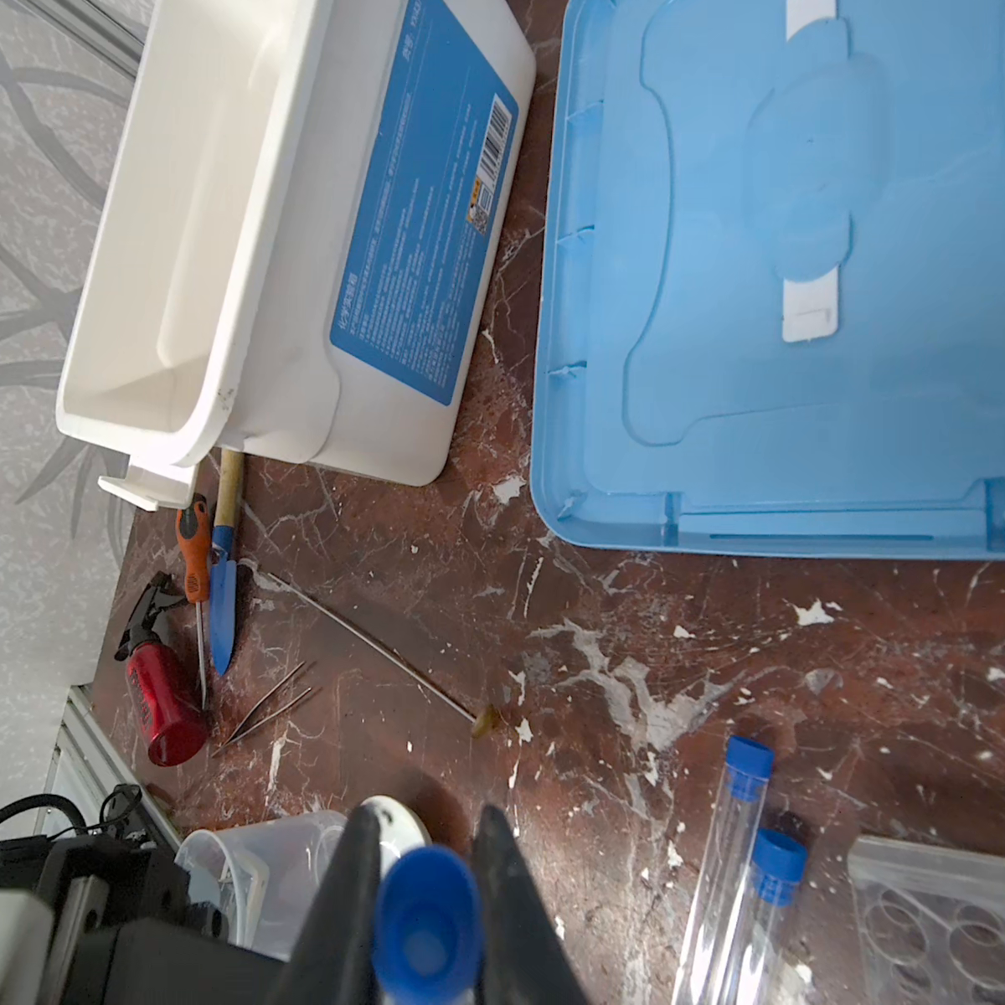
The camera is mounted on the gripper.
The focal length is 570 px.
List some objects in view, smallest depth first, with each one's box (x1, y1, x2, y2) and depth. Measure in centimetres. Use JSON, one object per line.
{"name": "clear plastic wall holder", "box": [672, 737, 774, 1005], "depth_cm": 22.5}
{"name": "white plastic container", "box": [56, 0, 534, 509], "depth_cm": 24.8}
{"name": "blue trowel", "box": [209, 448, 245, 676], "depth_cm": 51.5}
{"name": "orange handle screwdriver", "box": [176, 493, 212, 604], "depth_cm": 54.3}

